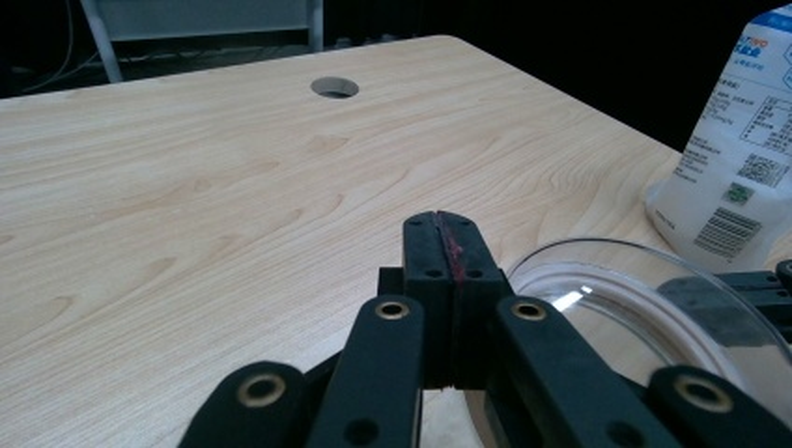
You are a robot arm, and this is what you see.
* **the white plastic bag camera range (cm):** 26.3
